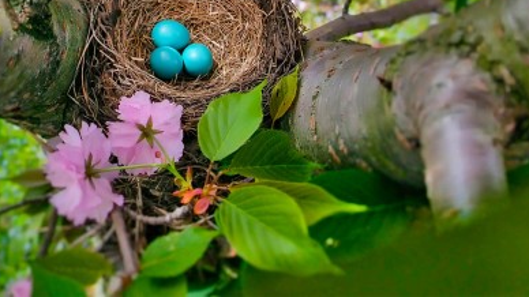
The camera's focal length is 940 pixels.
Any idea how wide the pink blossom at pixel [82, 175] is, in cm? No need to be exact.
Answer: About 6 centimetres.
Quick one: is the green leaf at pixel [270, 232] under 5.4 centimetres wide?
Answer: Yes.
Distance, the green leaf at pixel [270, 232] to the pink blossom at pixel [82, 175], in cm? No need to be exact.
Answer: About 15 centimetres.
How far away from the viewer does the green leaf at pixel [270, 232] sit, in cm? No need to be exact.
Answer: About 51 centimetres.
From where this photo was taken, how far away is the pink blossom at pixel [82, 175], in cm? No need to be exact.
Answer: About 61 centimetres.
